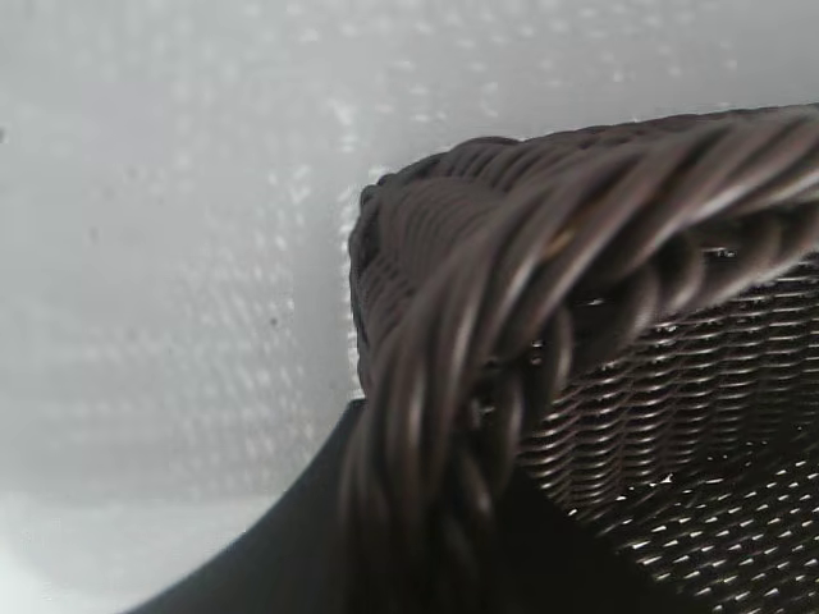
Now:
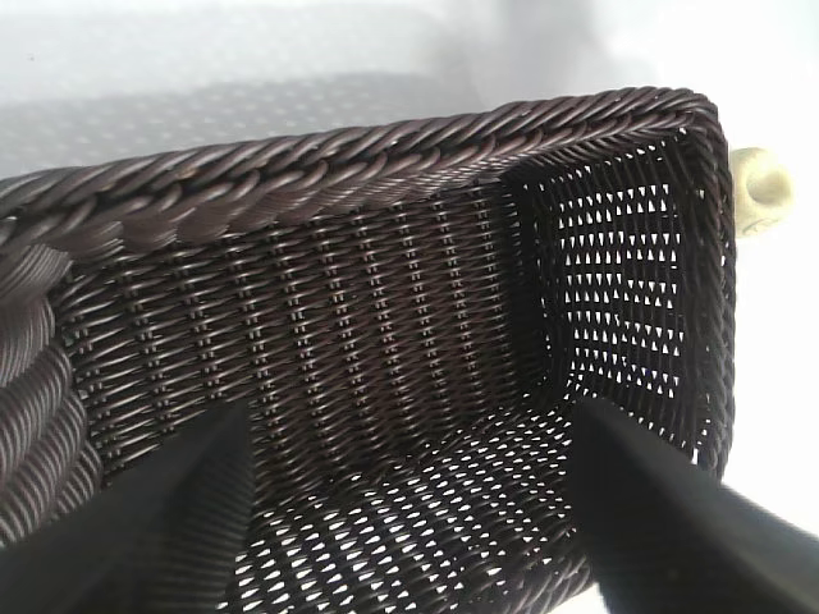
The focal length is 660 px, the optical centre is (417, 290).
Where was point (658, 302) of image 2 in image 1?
out of view
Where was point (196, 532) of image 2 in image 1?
on the gripper
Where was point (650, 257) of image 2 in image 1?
out of view
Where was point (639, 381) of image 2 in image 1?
out of view
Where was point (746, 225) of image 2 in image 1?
out of view
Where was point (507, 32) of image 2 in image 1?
out of view
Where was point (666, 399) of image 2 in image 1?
out of view
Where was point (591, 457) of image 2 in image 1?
on the gripper
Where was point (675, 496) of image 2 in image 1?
on the gripper
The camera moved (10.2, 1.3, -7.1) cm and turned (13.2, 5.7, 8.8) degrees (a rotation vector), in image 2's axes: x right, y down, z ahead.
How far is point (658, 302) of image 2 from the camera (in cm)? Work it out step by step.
In image 1: out of view, so can't triangulate
Depth ≈ 28.8 cm
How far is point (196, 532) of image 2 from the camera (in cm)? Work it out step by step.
In image 1: it moves with the camera, so can't triangulate
Depth ≈ 9.0 cm
